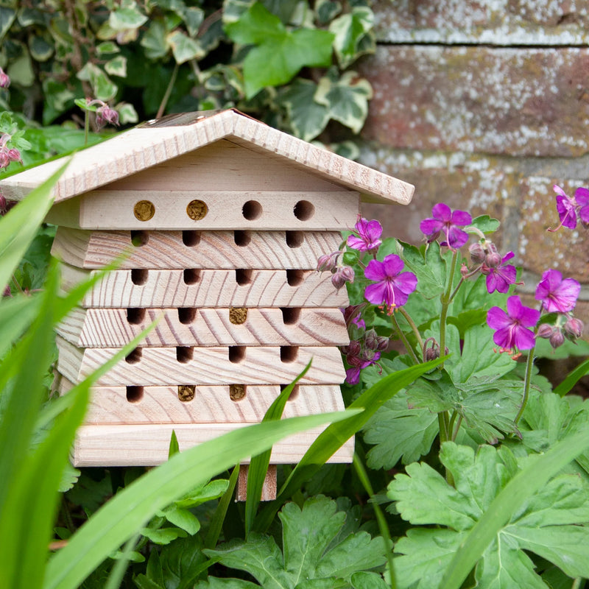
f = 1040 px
(1) How long is it, the wooden nesting block at <208, 210> (centimetres)?
Solution: I'd guess 14.0 centimetres.
(2) narrower than 2.9 centimetres, the wooden support leg at <265, 487>?
Solution: Yes
(3) Looking at the purple flower at <513, 325>, how wide is it (centimetres)?
Solution: Just about 2.3 centimetres.
